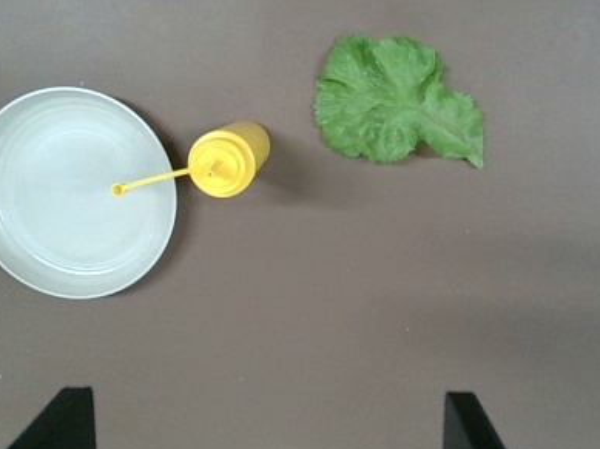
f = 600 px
The green lettuce leaf seen at (x=383, y=99) — how much sideways and how much up or down to line up, in centimeters?
Answer: 7.7 cm right, 9.5 cm up
What's the forward offset of the green lettuce leaf seen at (x=383, y=99) from the fingertips along the tool axis, in centimeters?
Answer: 38.4 cm
